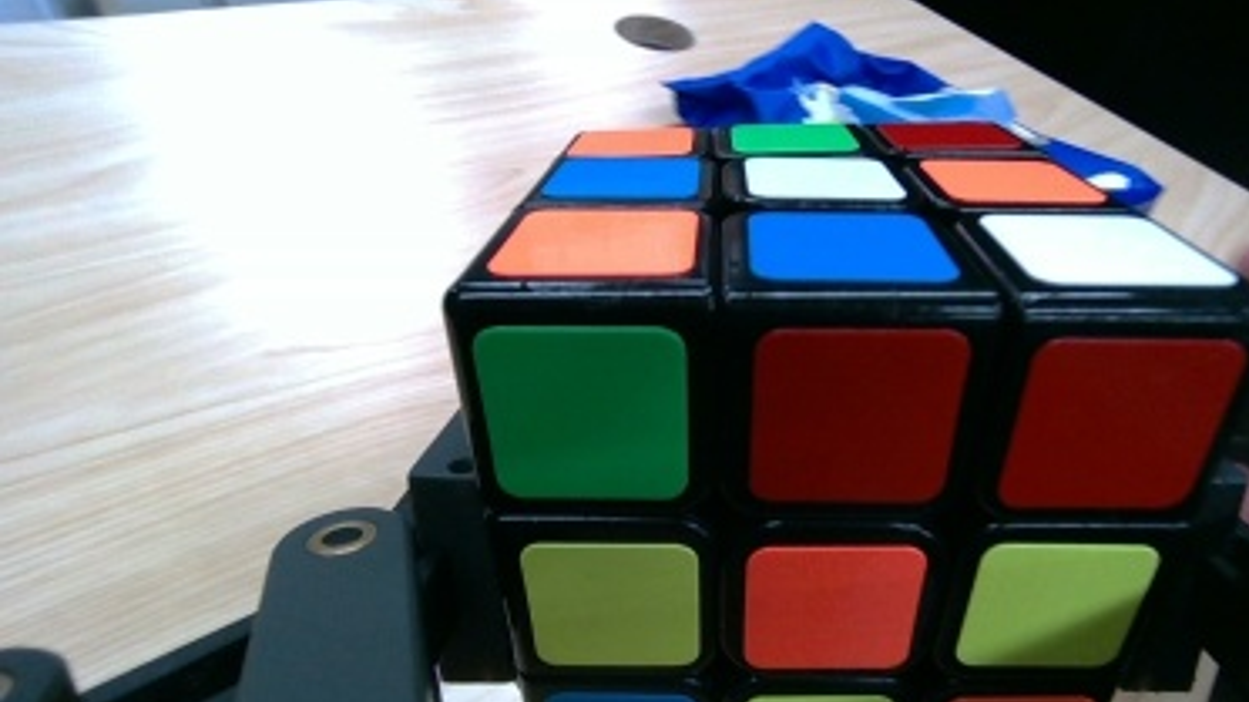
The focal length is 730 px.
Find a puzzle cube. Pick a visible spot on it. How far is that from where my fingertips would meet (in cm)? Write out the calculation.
Where the fingertips would meet: pixel (775, 399), depth: about 11.2 cm
Puzzle cube: pixel (841, 488), depth: about 6.3 cm
Ahead = object depth - fingertip depth = 6.3 - 11.2 = -4.9 cm
Right of the fingertips: about 0.1 cm
Down from the fingertips: about 0.7 cm
Total distance = sqrt(ahead^2 + right^2 + down^2) = sqrt((-4.9)^2 + 0.1^2 + 0.7^2) = 5.0 cm
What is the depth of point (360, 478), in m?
0.204
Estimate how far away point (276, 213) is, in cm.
27.1
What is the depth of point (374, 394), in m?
0.224
